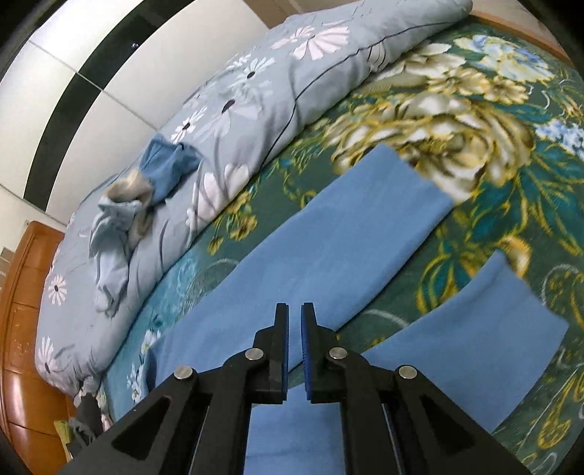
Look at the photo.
From where this photo was taken, how far away is the grey floral quilt at pixel (277,78) (cm)? Number only. -> 28.6
Which has the lower depth value, the surface at (134,341) or the surface at (298,166)? -> surface at (298,166)
Between the grey floral quilt at pixel (277,78) and the surface at (134,341), how far is it (cm)? Number only. -> 56.6
The surface at (346,279) or the surface at (434,331): which one is farther away from the camera? -> surface at (346,279)
Which has the lower depth value, the surface at (281,352) or the surface at (157,279)? -> surface at (281,352)
Range to the surface at (470,262) (cm)? Number only. -> 12.8
How long would a straight line from the surface at (346,279) to the surface at (434,331) be (cm)? Number only. -> 7.8
